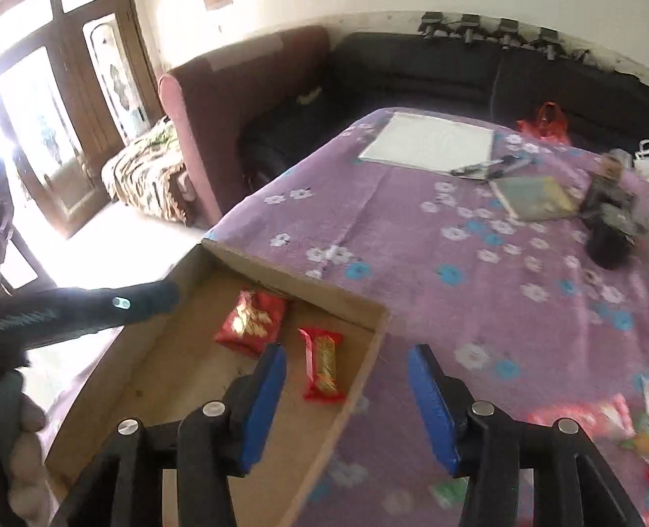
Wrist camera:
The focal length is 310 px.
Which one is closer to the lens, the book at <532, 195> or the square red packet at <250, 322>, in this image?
square red packet
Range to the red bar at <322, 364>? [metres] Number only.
0.213
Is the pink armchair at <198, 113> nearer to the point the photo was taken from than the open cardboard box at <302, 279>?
No
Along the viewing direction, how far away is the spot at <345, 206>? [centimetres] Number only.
36.1
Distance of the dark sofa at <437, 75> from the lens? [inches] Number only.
43.4
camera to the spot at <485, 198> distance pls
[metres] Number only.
0.343
